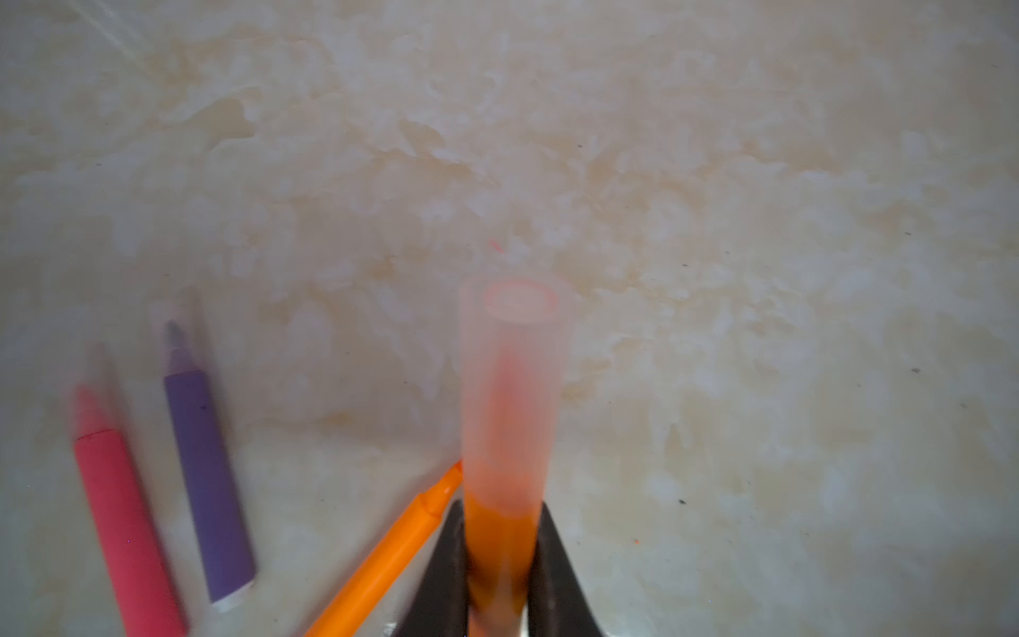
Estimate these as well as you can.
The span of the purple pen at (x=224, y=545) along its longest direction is 12.7 cm.
